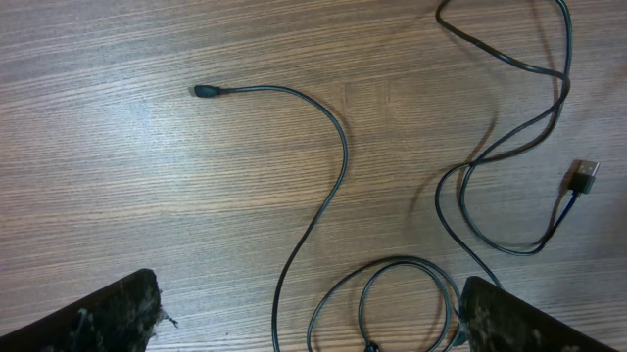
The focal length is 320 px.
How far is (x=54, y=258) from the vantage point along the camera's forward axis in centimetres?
27.6

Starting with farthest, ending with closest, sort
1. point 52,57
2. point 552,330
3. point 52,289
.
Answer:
point 52,289, point 52,57, point 552,330

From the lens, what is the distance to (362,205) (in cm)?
28.0

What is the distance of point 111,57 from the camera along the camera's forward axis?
0.827ft

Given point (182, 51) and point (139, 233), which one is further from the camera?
point (139, 233)

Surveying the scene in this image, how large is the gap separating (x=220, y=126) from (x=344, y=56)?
11.7 cm

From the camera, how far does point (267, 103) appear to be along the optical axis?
0.263 metres

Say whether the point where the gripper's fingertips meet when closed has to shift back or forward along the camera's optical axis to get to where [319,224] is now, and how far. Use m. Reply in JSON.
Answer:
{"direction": "forward", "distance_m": 0.186}

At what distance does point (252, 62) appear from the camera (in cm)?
25.7

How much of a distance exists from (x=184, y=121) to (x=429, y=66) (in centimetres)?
20.8

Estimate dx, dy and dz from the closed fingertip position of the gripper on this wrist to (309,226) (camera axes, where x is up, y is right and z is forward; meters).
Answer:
(-0.010, -0.004, 0.186)

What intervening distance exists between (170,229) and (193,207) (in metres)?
0.028

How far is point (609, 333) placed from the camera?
31.2 centimetres

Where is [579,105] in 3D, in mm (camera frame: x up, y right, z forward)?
(63, 230, 274)

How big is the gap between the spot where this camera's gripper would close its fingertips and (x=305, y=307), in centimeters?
21.7

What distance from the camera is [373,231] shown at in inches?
11.20

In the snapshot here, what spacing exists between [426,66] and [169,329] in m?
0.327

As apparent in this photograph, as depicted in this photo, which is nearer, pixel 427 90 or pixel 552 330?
pixel 552 330

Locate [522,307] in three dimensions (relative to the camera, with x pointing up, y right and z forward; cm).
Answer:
(-3.0, 4.7, 7.1)

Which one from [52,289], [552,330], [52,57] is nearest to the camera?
[552,330]

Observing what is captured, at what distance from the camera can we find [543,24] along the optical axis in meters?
0.262

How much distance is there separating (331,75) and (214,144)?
0.371ft

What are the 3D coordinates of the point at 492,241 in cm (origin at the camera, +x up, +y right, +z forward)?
(-5.9, 16.3, 29.1)

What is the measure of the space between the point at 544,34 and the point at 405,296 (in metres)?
0.257

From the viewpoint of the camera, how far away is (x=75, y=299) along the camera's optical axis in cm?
28.3

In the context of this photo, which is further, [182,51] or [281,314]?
[281,314]

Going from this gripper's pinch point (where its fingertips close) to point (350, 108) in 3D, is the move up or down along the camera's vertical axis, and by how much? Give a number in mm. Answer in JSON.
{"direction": "up", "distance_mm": 91}
